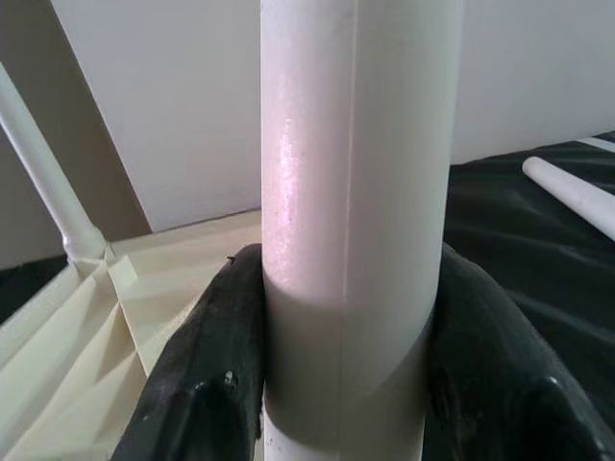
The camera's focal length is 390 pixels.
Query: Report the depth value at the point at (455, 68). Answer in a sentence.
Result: The camera is 6.5 centimeters from the point at (455, 68).
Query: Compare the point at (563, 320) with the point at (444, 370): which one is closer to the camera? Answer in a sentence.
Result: It's the point at (444, 370).
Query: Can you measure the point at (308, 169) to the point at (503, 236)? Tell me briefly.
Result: About 38.9 centimeters, straight-line.
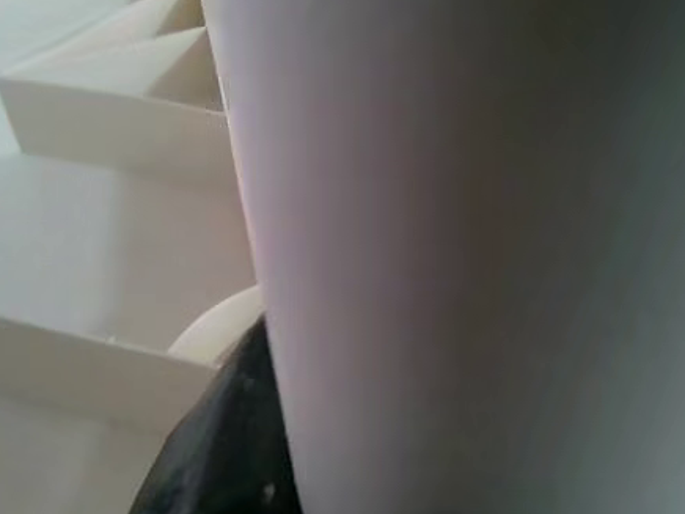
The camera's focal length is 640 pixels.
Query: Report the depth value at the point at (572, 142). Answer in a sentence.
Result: The camera is 4.6 centimeters from the point at (572, 142).
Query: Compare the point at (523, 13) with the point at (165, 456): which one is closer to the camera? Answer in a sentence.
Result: It's the point at (523, 13).
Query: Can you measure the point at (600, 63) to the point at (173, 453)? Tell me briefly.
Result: About 5.1 centimeters, straight-line.
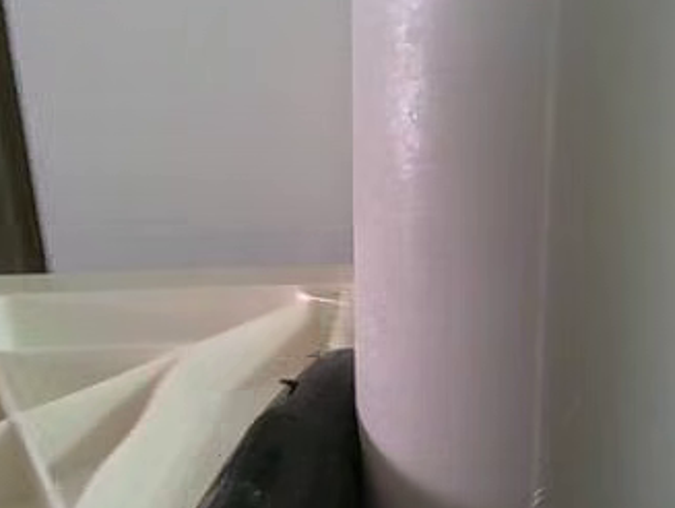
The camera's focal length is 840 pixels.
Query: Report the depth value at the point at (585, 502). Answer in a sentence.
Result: The camera is 6.1 centimeters from the point at (585, 502).
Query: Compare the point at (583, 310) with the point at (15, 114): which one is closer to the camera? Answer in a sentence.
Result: It's the point at (583, 310).
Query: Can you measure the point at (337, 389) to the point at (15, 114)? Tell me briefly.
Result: About 67.9 centimeters, straight-line.
